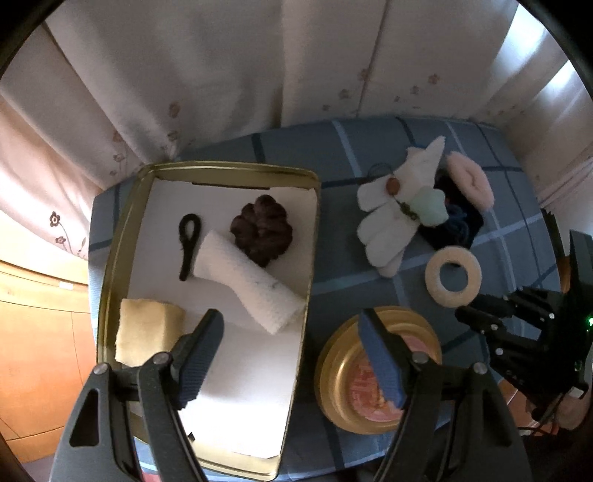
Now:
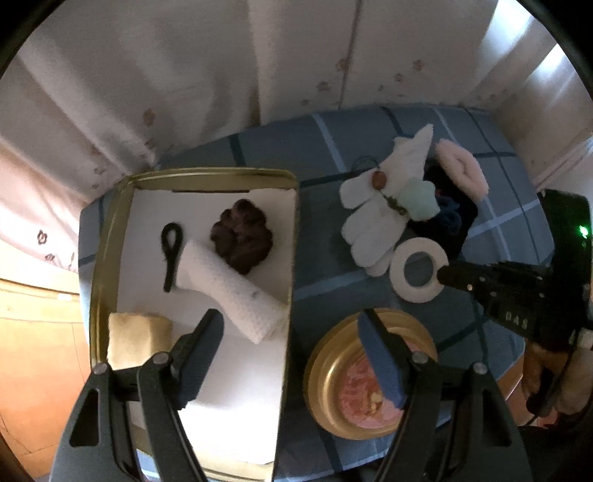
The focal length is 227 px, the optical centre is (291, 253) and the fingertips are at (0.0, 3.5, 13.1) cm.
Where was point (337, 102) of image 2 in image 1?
[355, 110]
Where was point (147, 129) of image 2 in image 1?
[171, 121]
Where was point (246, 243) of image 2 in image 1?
[267, 237]
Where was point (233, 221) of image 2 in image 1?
[255, 215]
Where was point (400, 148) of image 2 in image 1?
[413, 157]
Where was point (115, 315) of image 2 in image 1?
[128, 301]
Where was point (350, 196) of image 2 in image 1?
[366, 199]
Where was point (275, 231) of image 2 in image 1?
[295, 228]
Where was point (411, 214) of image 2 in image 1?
[422, 220]
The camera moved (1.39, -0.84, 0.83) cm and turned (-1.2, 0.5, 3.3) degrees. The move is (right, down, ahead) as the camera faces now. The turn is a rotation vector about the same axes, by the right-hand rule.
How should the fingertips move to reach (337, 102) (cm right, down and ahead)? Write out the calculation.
Match in image 1: (355, 110)
Lens distortion: too large to triangulate
Depth: about 23.8 cm
Right of the camera: about 5.9 cm
Down from the camera: about -19.4 cm
Offset = (right, down, depth) - fingertips = (5.9, -19.4, 23.8) - (0.0, 3.5, 13.1) = (5.9, -22.9, 10.7) cm
Between the fingers? no
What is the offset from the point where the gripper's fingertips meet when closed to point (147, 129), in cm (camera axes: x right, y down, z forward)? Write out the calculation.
Match in image 1: (171, 121)
Lens distortion: too large to triangulate
Depth: about 18.6 cm
Right of the camera: about -16.0 cm
Down from the camera: about -13.9 cm
Offset = (right, down, depth) - fingertips = (-16.0, -13.9, 18.6) - (0.0, 3.5, 13.1) = (-16.0, -17.4, 5.5) cm
Between the fingers? no
